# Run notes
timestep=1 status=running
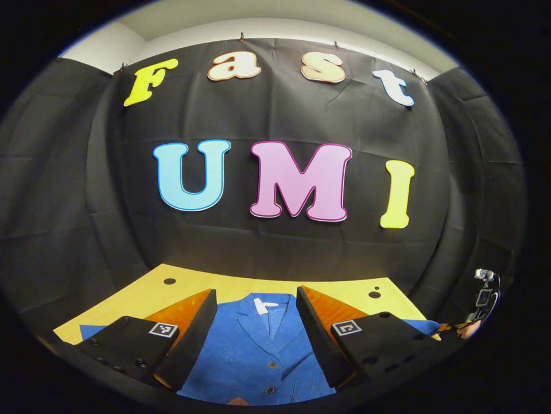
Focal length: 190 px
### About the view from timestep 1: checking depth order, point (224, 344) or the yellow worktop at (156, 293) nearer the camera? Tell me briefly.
Point (224, 344) is in front.

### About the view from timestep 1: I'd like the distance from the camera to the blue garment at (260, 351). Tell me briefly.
Maybe 328 millimetres.

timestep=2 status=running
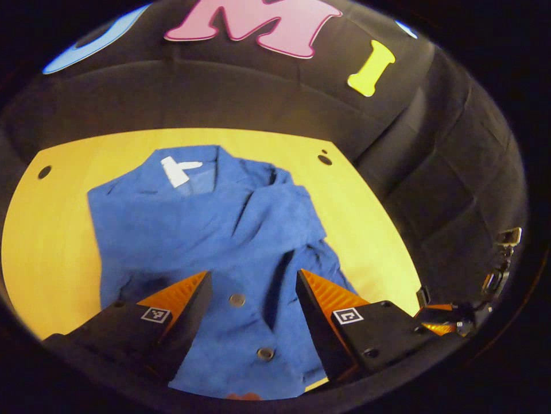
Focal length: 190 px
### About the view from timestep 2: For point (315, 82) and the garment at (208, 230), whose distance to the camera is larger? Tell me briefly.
It's point (315, 82).

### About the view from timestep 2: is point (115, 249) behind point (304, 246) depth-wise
no

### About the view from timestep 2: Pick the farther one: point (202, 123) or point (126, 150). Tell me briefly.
Point (202, 123) sits farther back.

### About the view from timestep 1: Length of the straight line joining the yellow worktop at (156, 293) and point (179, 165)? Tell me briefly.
Around 584 millimetres.

